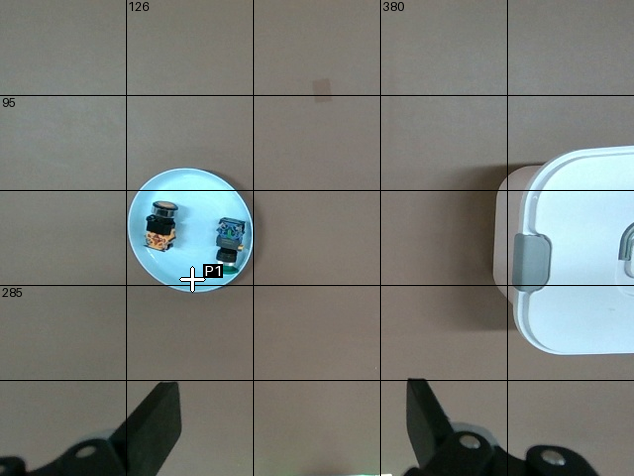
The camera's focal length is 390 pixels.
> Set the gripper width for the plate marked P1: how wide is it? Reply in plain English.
Roughly 18.4 centimetres.
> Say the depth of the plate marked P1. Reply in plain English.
The plate marked P1 sits about 59.3 centimetres away.
